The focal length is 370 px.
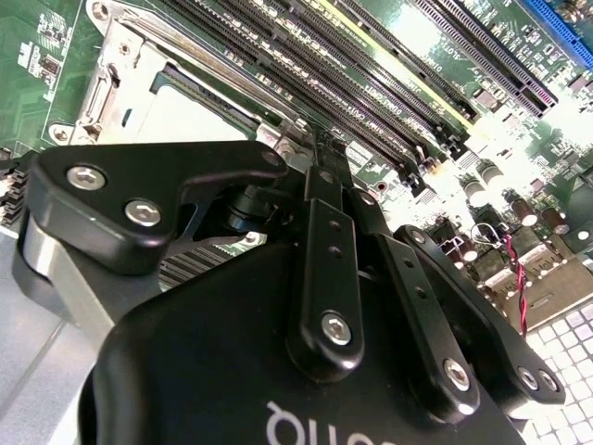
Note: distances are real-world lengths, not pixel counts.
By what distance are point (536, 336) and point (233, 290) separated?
0.152m

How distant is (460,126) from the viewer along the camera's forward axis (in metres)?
0.142

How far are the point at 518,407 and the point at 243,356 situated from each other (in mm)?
67

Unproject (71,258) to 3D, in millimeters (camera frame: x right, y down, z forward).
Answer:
(-42, 7, 69)

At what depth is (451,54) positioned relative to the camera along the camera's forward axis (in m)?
0.131

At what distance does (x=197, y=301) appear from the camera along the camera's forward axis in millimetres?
67

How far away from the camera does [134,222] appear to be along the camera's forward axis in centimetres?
7.0

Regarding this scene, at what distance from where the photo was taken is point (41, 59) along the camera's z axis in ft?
0.459

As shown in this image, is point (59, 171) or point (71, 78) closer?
point (59, 171)

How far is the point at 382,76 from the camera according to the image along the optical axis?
0.446 feet

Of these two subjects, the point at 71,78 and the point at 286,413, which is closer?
the point at 286,413

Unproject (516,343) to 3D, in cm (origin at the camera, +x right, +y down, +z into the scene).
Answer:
(5.9, 3.2, 9.7)

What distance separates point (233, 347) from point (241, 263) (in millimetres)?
22

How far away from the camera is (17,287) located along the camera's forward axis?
169mm

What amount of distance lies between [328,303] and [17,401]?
0.479ft

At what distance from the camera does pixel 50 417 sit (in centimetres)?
14.6

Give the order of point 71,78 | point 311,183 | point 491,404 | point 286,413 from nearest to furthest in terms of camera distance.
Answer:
point 286,413 < point 491,404 < point 311,183 < point 71,78

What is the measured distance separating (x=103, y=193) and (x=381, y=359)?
0.066 meters

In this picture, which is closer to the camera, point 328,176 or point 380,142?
point 328,176

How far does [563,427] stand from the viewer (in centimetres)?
13.3

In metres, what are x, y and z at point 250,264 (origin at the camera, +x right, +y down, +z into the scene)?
(-0.010, 0.010, 0.082)

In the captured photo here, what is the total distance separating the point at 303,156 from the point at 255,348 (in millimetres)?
96

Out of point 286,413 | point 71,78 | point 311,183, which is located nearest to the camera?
point 286,413
